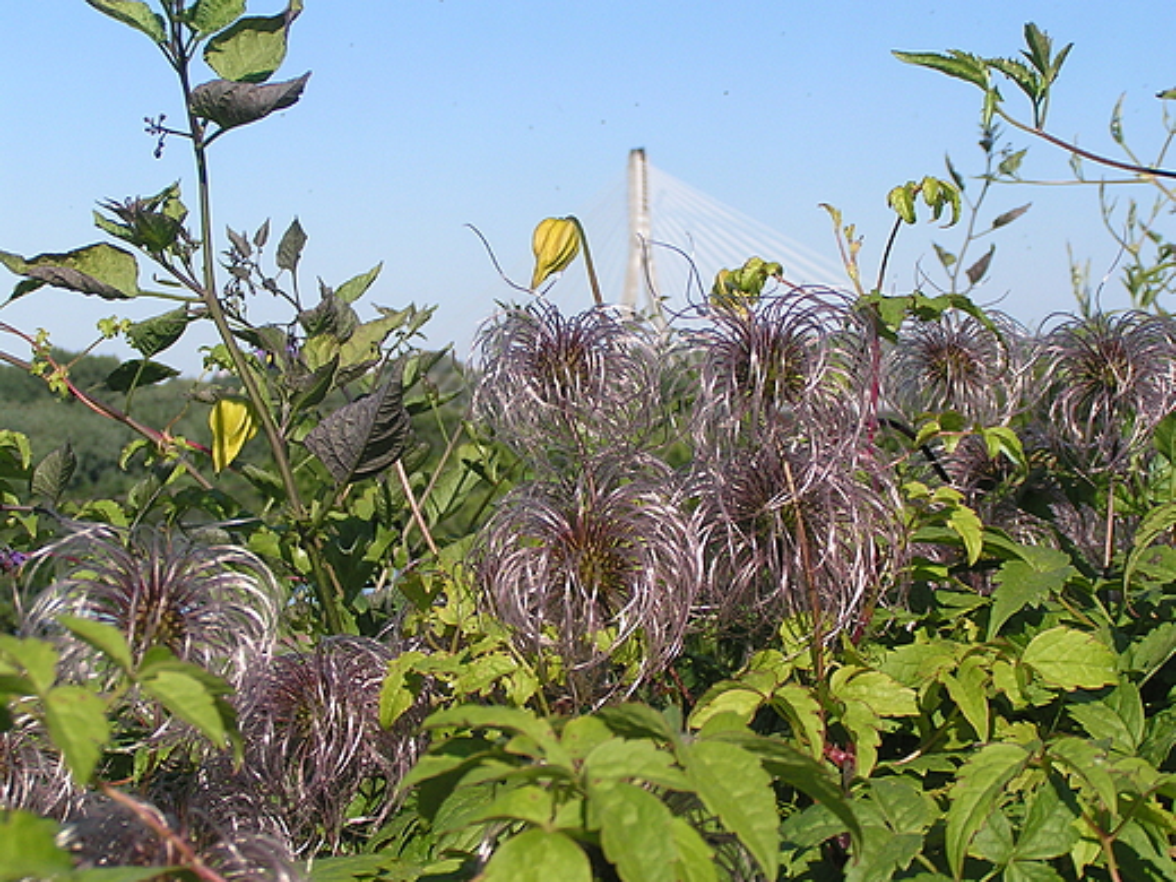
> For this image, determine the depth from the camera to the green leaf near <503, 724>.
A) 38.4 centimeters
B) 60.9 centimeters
B) 60.9 centimeters
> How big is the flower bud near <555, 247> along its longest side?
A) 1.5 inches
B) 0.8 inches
A) 1.5 inches
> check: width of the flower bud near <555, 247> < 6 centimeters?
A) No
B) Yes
B) Yes
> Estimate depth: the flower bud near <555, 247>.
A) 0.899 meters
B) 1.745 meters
A) 0.899 meters
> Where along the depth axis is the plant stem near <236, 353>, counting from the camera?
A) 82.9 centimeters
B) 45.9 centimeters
A) 82.9 centimeters
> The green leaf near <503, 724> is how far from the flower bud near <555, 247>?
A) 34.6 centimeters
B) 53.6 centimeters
A) 34.6 centimeters
